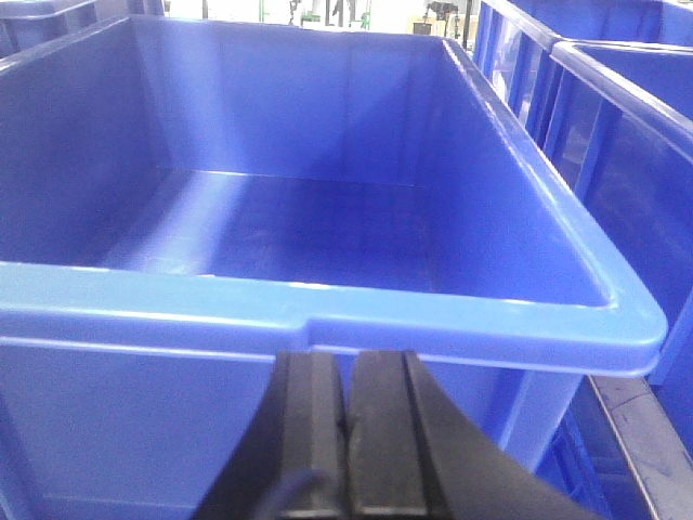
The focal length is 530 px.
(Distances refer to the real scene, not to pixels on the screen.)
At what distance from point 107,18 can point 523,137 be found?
1.416 ft

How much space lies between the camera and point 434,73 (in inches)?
22.32

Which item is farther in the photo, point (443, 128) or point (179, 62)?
point (179, 62)

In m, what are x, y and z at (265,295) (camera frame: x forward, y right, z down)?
(0.167, -0.025, 0.017)

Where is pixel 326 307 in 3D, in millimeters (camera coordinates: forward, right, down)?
(164, -6, 20)

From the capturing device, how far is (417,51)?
1.841ft

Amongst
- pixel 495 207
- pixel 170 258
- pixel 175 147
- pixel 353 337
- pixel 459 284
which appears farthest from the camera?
pixel 175 147

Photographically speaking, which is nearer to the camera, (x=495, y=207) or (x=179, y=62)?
(x=495, y=207)

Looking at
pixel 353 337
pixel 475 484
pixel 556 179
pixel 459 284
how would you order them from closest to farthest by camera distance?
pixel 475 484 → pixel 353 337 → pixel 556 179 → pixel 459 284

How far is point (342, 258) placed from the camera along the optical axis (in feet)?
1.61

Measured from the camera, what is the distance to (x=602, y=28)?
1.01m

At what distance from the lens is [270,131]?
0.60 meters

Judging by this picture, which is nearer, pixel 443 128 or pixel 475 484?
pixel 475 484

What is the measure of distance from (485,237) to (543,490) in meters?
0.28

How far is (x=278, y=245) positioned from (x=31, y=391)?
318mm

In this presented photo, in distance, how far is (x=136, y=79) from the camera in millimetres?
565

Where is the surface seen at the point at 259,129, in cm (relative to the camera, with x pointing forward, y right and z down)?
(60.3, -9.7, -12.7)

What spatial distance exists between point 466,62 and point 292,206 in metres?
0.22

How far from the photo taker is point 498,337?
0.16 meters

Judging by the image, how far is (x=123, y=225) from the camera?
0.51 meters

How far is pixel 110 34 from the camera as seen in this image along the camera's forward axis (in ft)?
1.68

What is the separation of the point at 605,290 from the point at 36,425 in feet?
0.71
